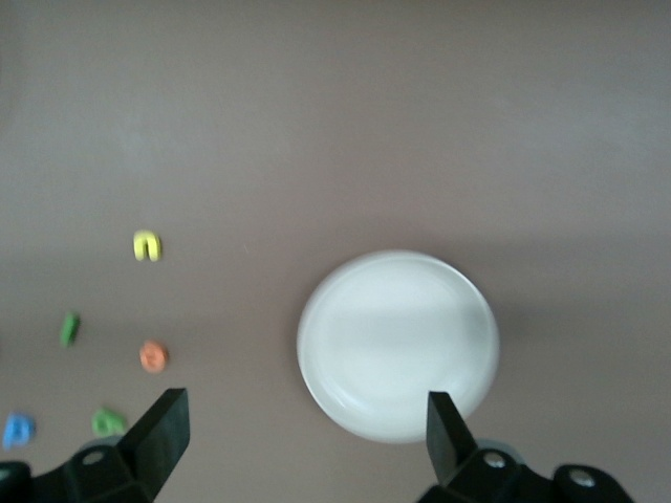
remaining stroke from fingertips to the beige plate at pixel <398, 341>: 0.254 m
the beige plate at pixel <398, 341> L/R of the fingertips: right
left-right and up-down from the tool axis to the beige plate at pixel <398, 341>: 0.077 m to the right, 0.062 m down
